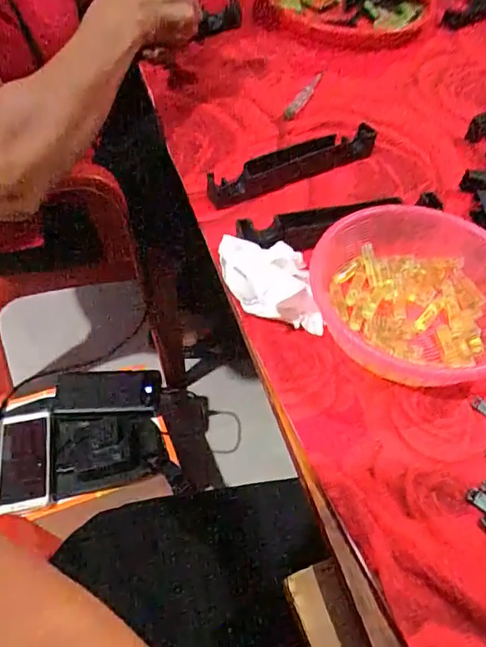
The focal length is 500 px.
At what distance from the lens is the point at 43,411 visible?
0.735m

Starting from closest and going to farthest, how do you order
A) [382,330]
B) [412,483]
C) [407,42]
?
[412,483] < [382,330] < [407,42]

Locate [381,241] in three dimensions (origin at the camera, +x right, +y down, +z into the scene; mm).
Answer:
(121, -72, 441)

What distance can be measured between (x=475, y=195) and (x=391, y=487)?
1.044 ft

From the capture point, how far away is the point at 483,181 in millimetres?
507

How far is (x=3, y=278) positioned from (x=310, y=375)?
0.473 m

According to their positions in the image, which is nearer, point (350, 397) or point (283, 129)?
point (350, 397)

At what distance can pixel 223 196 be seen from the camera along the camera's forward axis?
513mm

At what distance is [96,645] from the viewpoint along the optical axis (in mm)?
191

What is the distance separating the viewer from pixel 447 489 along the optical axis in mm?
341

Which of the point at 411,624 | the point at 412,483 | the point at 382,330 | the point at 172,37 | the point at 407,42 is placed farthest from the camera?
the point at 407,42

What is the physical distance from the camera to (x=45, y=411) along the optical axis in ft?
2.413

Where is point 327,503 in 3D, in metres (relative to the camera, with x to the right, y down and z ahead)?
(0.056, 0.120, 0.334)

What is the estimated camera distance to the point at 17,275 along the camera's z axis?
663mm

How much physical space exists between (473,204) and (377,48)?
1.161 ft

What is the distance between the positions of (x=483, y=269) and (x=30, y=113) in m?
0.425

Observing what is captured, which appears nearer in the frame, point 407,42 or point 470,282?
point 470,282

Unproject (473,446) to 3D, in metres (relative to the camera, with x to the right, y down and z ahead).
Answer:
(0.166, 0.088, 0.361)

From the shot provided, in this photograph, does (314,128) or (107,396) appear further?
(107,396)

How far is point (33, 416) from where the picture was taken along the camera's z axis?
73.1cm

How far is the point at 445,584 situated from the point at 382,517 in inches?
2.00

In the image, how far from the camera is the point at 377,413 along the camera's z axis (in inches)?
14.53

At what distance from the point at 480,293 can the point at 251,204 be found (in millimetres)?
228
